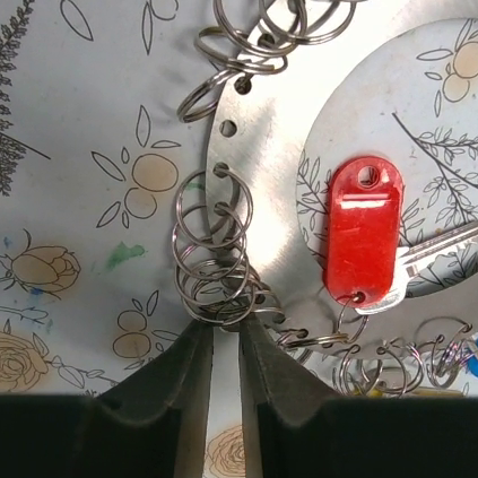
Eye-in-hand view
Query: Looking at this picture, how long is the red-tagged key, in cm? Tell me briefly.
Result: close to 4.7 cm
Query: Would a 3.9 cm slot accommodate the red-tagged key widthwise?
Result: Yes
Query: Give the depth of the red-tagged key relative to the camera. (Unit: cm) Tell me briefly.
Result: 13.5 cm.
